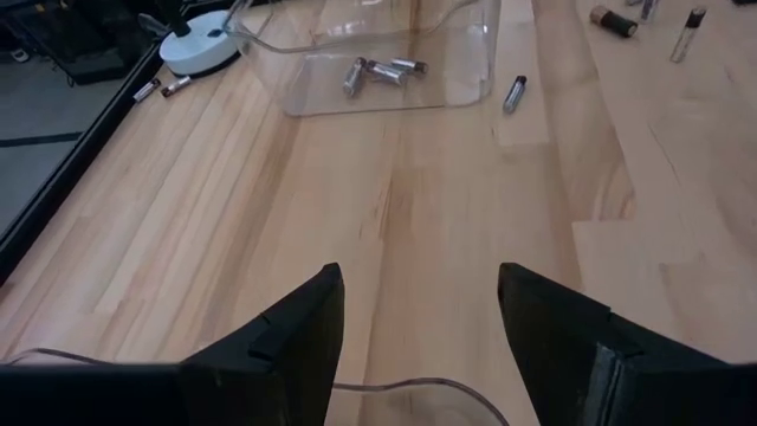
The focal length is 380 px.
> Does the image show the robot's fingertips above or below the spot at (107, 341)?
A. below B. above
B
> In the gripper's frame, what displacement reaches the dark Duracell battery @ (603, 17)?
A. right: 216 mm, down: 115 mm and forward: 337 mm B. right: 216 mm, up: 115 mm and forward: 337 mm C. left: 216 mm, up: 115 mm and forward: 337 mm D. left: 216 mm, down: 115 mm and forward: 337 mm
B
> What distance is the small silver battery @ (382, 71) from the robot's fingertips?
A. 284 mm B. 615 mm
A
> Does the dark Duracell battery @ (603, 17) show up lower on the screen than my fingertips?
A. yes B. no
B
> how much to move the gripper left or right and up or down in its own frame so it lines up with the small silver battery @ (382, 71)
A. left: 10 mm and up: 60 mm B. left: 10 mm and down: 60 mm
A
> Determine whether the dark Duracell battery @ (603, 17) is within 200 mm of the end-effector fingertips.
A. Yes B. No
B
